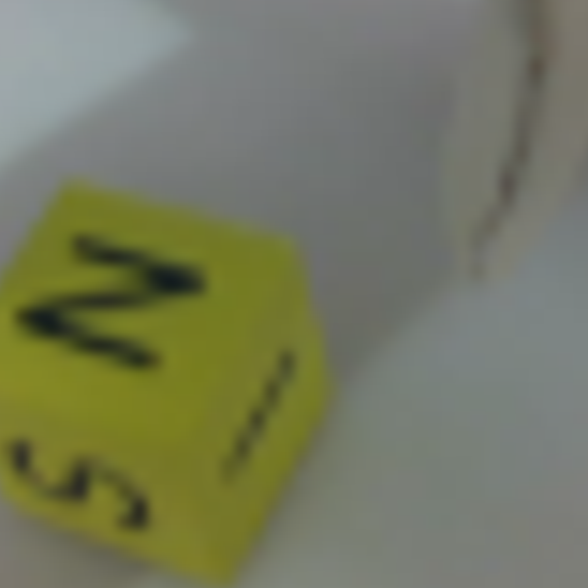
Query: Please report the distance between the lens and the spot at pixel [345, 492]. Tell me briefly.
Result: Maybe 21.1 centimetres.
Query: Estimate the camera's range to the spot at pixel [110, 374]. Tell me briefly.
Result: It's roughly 18.5 centimetres from the lens.
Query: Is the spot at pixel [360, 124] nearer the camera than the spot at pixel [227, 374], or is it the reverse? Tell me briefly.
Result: I'd say the spot at pixel [227, 374].
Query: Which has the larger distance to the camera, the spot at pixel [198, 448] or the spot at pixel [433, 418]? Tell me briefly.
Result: It would be the spot at pixel [433, 418].
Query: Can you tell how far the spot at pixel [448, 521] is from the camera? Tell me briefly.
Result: About 20.7 centimetres from the camera.
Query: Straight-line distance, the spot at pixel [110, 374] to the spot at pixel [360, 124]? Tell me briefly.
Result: Looks like 8.9 centimetres.
